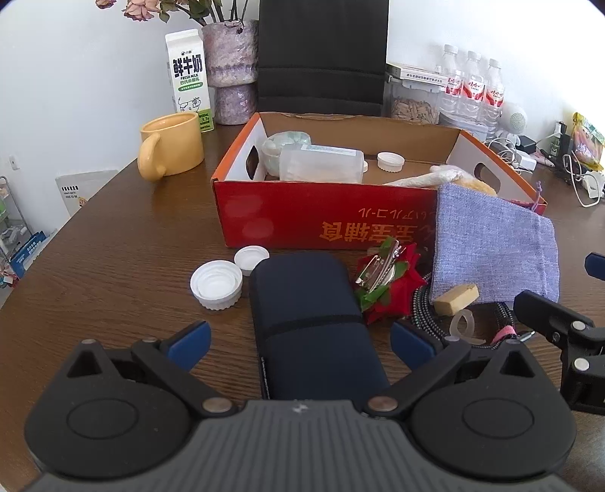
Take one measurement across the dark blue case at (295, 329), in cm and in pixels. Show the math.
Physical size: about 6.9 cm
Edge pixels: (255, 335), (363, 321)
Apparent size = sqrt((363 - 255)^2 + (335 - 321)^2) = 109 px
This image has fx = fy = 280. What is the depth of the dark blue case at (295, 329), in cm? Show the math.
Depth = focal length * physical size / apparent size = 280 * 6.9 / 109 = 17.7 cm
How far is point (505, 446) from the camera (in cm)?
3.6
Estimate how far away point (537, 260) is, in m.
0.189
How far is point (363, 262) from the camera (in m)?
0.213
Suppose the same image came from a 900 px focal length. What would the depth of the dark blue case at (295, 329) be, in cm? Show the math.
Depth = focal length * physical size / apparent size = 900 * 6.9 / 109 = 57.0 cm
